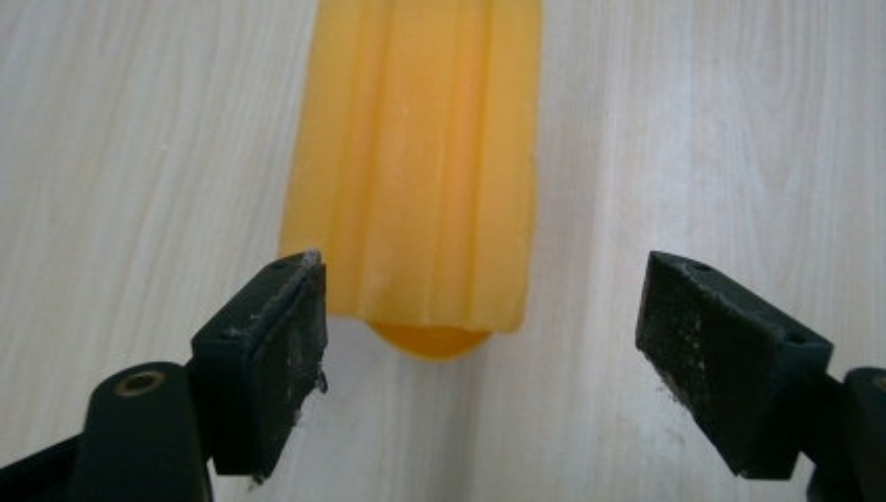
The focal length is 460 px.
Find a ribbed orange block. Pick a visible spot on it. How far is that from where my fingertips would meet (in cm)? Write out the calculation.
Where the fingertips would meet: pixel (481, 281), depth ≈ 11.4 cm
Ribbed orange block: pixel (410, 201), depth ≈ 12.6 cm
Forward = object depth - fingertip depth = 12.6 - 11.4 = 1.2 cm
Right of the fingertips ≈ -1.9 cm
Down from the fingertips ≈ -2.1 cm
Distance = √(forward² + right² + down²) = √(1.2² + (-1.9)² + (-2.1)²) = 3.1 cm
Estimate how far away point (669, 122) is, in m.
0.212
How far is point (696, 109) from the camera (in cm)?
21.2
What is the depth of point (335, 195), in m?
0.129
